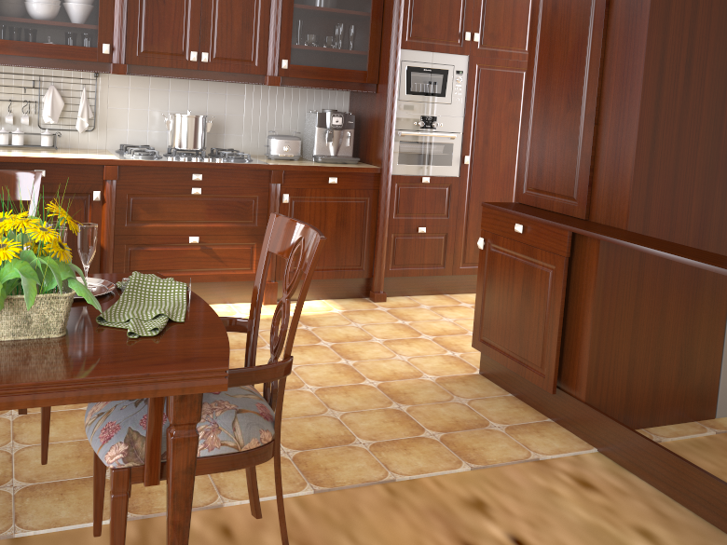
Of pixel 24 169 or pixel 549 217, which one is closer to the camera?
pixel 549 217

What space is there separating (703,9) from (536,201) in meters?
1.04

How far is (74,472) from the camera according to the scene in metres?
2.68

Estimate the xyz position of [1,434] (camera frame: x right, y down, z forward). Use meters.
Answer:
(-1.23, 0.54, 2.92)

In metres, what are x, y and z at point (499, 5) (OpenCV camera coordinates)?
(0.85, -1.67, 5.00)

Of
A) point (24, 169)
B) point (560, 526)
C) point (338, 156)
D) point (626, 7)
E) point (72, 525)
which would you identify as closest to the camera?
point (72, 525)

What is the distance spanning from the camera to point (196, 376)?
55.9 inches

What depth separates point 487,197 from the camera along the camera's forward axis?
528 centimetres

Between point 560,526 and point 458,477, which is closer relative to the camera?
point 560,526

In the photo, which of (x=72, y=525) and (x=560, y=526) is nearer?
(x=72, y=525)

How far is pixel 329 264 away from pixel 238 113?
1120 mm

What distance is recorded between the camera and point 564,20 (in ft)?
10.9

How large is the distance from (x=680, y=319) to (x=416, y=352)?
1.31 metres

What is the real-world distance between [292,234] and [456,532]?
112 cm

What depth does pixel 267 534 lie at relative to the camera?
2.42 metres

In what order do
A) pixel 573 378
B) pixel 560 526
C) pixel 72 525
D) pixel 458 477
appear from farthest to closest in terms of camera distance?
pixel 573 378
pixel 458 477
pixel 560 526
pixel 72 525

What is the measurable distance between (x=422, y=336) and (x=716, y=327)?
59.7 inches

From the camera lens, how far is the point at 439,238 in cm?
520

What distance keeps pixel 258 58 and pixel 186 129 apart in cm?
57

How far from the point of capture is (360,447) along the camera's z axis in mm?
2993

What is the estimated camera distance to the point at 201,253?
4.62 meters

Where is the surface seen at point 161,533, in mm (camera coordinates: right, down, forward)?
(-556, 714, 2394)

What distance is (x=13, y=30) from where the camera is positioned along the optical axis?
13.5 ft
